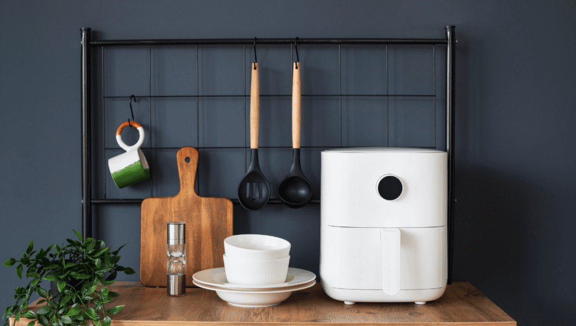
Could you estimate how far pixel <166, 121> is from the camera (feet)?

4.7 ft

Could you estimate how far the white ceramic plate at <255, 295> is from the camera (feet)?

3.9 ft

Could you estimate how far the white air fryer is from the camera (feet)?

3.9 ft

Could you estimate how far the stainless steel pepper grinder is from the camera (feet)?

4.3 ft

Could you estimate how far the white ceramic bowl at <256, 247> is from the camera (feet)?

4.3 ft

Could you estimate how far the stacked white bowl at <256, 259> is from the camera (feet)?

3.9 ft

